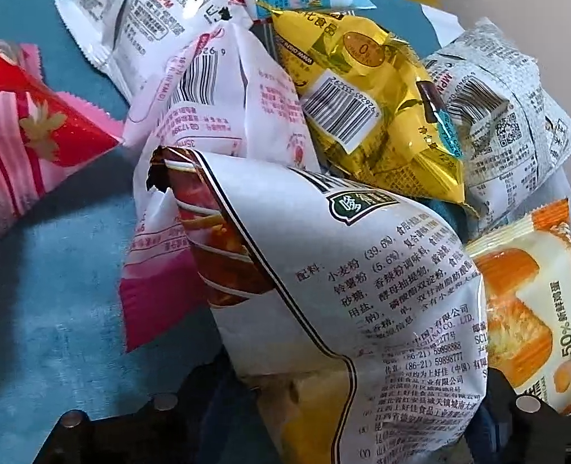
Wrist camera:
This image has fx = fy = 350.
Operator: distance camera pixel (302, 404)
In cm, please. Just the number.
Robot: 7.8
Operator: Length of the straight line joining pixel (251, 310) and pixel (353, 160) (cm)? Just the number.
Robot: 7.5
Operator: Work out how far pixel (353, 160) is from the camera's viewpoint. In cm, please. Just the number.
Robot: 12.6
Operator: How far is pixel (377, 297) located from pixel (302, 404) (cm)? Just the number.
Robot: 3.3
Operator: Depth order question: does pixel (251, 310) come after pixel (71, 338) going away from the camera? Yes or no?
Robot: No.
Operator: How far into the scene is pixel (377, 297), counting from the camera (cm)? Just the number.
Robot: 7.0
